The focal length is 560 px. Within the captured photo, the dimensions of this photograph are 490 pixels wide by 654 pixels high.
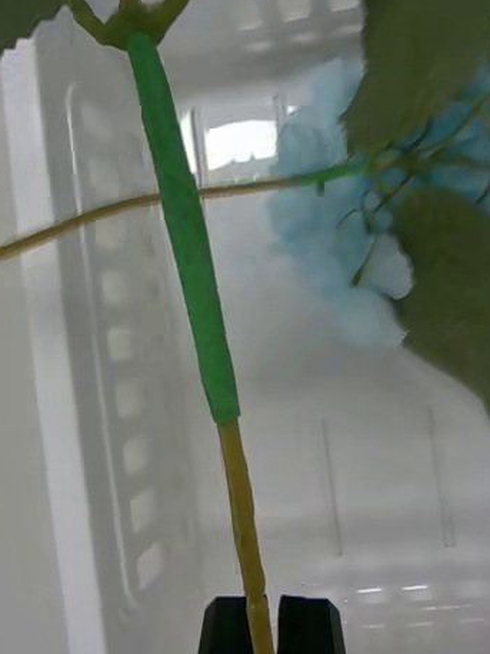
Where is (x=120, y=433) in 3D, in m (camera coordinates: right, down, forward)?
(-0.053, 0.046, 0.243)

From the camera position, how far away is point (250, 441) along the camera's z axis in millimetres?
299

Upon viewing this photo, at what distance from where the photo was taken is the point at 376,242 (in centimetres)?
24.7

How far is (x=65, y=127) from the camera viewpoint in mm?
228

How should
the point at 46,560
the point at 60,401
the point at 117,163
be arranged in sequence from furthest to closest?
the point at 46,560 > the point at 117,163 > the point at 60,401

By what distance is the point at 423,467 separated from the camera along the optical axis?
28.5 centimetres

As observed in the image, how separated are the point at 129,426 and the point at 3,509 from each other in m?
0.14

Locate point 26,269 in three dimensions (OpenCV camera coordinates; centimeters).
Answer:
(-8.2, -2.2, 21.5)

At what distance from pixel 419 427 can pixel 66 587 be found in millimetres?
180

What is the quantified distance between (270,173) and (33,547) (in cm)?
25.4

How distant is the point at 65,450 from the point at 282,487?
0.416 feet

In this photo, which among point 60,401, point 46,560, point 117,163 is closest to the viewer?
point 60,401

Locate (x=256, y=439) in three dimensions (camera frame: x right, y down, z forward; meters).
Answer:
(0.006, 0.060, 0.299)

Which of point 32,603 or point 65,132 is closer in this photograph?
point 65,132

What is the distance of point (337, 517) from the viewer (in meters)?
0.29

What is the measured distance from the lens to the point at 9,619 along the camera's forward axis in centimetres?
33.6

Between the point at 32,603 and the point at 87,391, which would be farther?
the point at 32,603

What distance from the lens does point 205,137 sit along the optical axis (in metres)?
0.30

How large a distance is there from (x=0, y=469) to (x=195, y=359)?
0.14m

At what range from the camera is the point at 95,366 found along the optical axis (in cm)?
22.8

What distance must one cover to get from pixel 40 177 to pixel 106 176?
0.150 feet

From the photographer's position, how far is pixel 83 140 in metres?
0.24

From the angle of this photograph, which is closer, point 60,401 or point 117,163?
point 60,401
